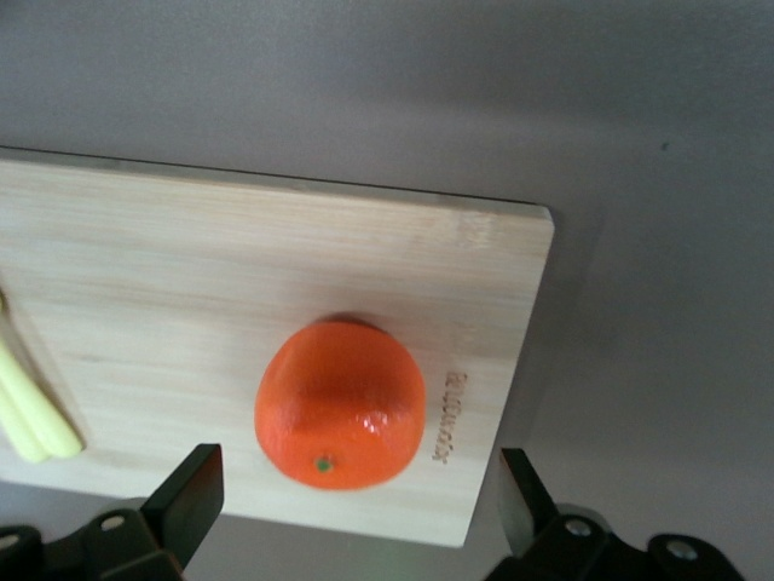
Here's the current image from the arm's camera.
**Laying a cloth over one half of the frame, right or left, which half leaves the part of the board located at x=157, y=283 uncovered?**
right

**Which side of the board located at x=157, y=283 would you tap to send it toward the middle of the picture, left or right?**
left

